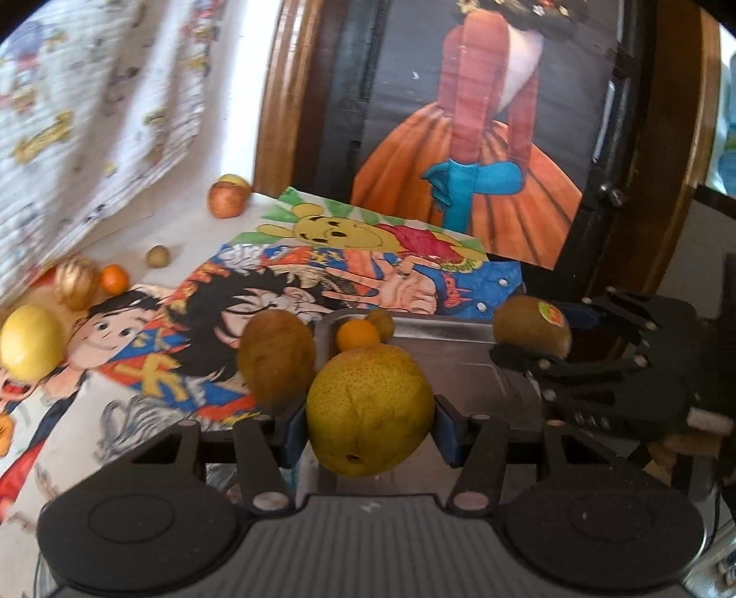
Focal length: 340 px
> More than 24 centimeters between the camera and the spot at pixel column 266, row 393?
no
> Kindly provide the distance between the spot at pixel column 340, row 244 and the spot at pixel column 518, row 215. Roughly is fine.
56 centimeters
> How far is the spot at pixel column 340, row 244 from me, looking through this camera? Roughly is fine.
46 centimeters
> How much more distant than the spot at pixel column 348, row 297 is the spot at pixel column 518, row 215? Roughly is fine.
44 centimeters
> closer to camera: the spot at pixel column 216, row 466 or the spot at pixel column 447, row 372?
the spot at pixel column 216, row 466
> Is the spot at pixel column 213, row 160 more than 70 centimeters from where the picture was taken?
no
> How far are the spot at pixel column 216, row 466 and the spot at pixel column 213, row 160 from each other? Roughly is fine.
54 centimeters
